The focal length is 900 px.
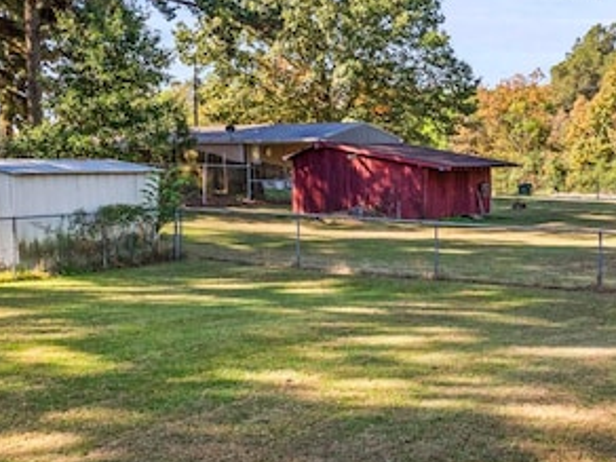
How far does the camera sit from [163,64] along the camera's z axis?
2580 cm

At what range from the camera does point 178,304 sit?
38.5ft

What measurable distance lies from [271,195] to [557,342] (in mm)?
26976

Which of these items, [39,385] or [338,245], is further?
[338,245]

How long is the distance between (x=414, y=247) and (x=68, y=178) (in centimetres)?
801

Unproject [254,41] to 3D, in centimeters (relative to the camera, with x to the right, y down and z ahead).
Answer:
(-245, -865, 4119)

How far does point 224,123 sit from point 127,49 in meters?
21.3

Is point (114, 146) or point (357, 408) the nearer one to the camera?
point (357, 408)

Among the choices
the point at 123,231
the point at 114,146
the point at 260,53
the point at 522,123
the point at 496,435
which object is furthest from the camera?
the point at 522,123

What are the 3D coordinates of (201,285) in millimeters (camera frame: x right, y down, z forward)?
(-1612, 834, 13585)

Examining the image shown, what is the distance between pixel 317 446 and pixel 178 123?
20.6m

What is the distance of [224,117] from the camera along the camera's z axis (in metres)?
45.2

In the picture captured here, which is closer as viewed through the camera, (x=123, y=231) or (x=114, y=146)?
(x=123, y=231)

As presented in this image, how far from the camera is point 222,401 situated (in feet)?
22.9

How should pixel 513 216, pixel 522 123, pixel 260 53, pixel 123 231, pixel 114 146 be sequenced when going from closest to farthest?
pixel 123 231 < pixel 114 146 < pixel 513 216 < pixel 260 53 < pixel 522 123

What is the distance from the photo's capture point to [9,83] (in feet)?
114

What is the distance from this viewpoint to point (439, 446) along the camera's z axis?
5.89 m

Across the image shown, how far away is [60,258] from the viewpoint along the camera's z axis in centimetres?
1524

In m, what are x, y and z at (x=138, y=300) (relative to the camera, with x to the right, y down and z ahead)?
(-2.29, 0.94, 12.08)

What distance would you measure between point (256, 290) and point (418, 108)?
29120 mm

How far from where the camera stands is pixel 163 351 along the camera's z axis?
8790 millimetres

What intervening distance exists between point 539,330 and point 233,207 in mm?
23579

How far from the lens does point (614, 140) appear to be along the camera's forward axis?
60.2m
